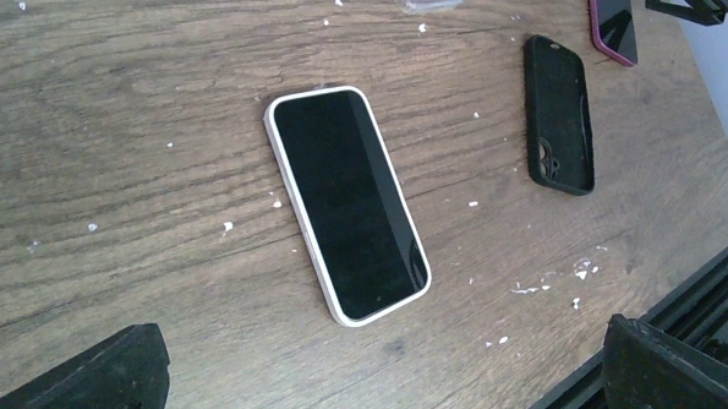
how much further forward from fingertips to the white case at (307, 232)
Use mm. Just the number.

179

to reach the phone case at (560, 152) do the jaws go right?

Yes.

Along the tool's pointing axis, how far past the tip is the phone case at (560, 152)? Use mm. Just the number.

338

Sideways move to line up with the white case at (307, 232), please. Use mm. Just the number. Use signs: + is right.

-46

